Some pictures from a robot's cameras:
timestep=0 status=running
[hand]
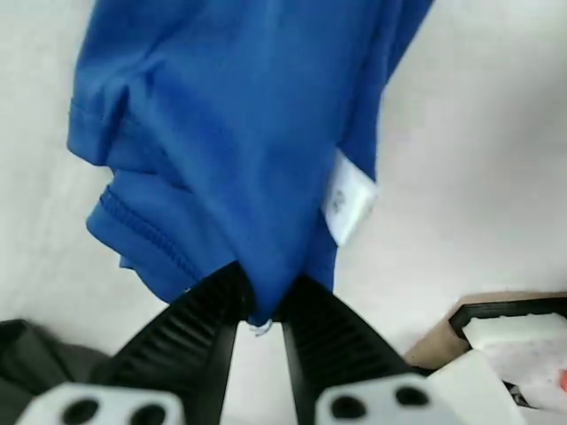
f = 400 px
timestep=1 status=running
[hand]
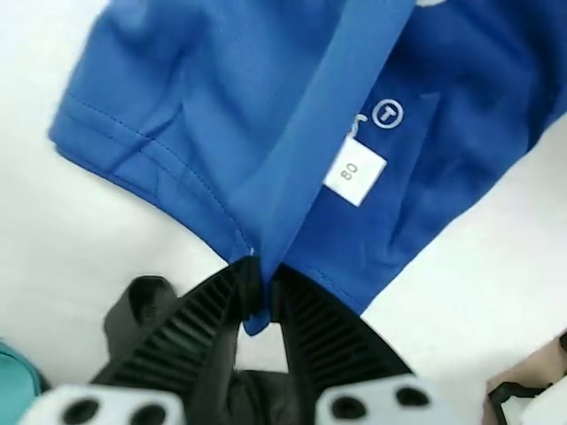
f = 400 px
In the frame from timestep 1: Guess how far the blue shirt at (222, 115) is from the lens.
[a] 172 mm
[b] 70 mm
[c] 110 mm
[a]

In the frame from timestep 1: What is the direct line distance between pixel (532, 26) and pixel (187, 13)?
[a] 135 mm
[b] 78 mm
[a]

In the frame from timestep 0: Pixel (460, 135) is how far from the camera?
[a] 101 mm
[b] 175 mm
[b]

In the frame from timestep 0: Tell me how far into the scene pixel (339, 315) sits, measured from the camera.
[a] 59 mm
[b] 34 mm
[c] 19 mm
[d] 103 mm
[d]

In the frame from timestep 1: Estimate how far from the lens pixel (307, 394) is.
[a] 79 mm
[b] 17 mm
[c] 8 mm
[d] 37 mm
[a]

